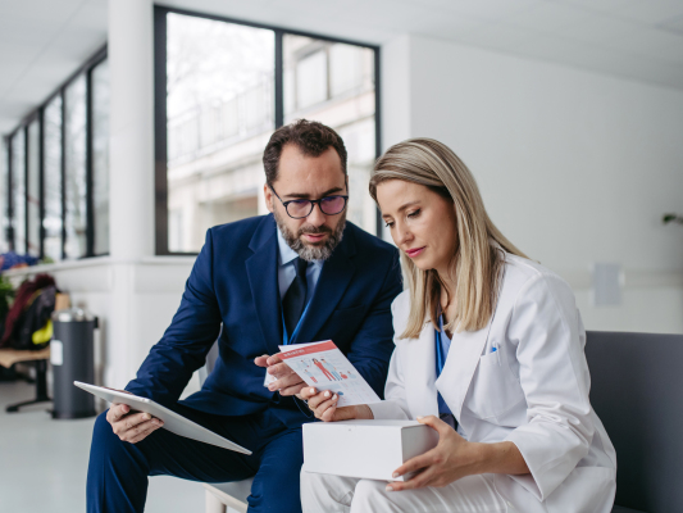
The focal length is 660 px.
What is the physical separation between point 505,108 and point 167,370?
16.1ft

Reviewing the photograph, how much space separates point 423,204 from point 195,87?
159 inches

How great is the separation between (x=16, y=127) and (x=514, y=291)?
8612mm

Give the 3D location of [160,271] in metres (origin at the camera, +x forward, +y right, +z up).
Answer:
(4.47, -1.23, -0.10)

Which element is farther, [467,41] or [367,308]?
[467,41]

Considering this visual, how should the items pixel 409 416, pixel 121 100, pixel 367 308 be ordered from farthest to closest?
pixel 121 100, pixel 367 308, pixel 409 416

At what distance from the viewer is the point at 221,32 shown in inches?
203

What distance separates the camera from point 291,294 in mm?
1919

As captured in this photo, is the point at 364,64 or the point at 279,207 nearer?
the point at 279,207

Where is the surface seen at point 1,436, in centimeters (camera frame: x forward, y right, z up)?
(397, -208, -110)

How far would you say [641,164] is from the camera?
7.05 metres

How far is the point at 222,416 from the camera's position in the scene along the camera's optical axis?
1819 mm

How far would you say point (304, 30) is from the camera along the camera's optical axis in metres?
5.34

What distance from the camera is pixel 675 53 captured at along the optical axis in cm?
618

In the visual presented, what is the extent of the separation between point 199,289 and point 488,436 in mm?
948

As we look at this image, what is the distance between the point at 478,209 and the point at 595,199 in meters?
5.64

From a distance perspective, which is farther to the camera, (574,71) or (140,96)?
(574,71)

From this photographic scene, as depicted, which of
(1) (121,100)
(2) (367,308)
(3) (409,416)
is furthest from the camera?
(1) (121,100)

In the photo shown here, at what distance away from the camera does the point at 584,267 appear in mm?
6494

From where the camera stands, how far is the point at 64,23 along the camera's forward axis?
515cm

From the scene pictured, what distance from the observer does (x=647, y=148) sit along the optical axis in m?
7.11

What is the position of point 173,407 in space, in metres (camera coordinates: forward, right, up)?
(1.77, -0.45, -0.41)

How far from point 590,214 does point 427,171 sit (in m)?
5.59
